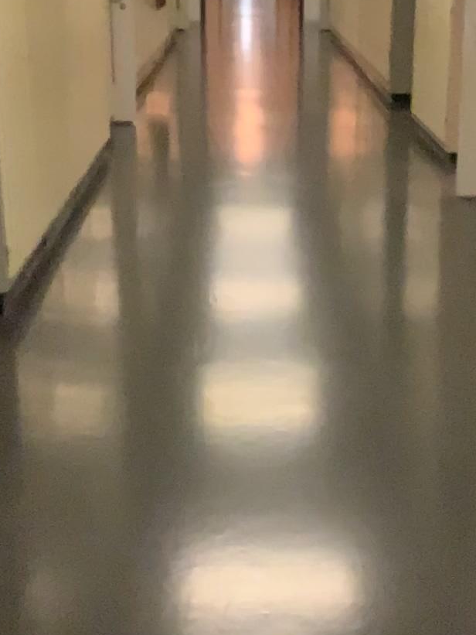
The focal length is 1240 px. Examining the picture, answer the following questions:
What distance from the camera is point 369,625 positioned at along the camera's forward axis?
8.73ft

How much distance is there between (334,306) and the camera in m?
4.90

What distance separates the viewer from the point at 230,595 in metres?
2.78

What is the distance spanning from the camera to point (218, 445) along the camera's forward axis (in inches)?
142

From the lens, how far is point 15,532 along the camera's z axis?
309cm

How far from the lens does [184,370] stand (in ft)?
13.8

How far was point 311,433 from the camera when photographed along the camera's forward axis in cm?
368
